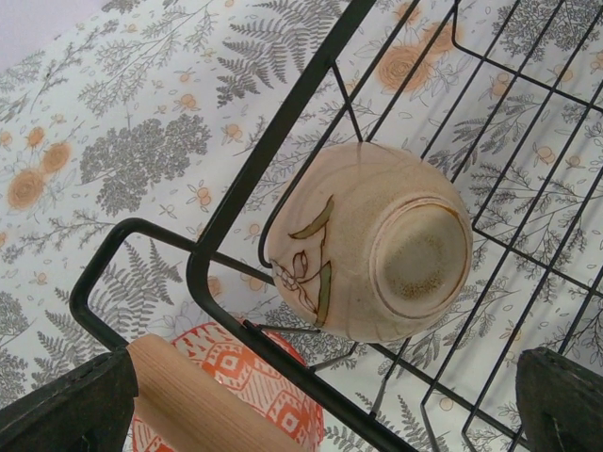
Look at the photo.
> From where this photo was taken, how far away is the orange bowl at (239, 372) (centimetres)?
About 28.4 centimetres.
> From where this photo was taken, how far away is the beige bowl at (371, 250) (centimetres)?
About 19.1 centimetres.
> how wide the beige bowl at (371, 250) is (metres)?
About 0.099 metres.
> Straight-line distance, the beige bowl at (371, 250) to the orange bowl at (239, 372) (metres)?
About 0.152 metres.
